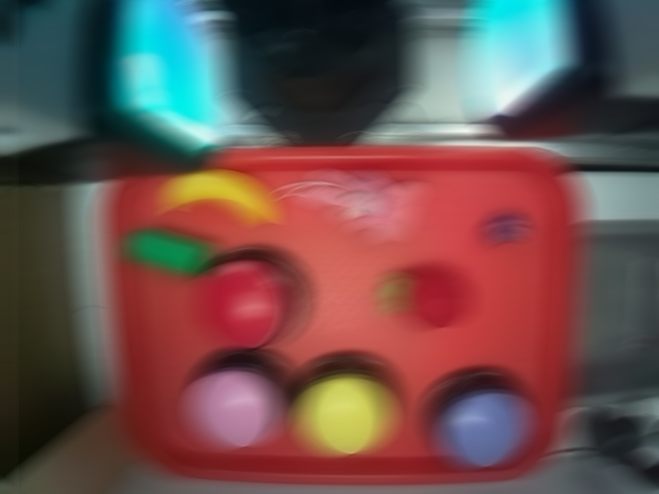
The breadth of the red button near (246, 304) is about 7.0 cm.
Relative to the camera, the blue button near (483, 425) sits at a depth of 26.6 cm.
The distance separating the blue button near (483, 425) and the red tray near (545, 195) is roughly 19.6 cm.
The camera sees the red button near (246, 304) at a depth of 25.4 cm.
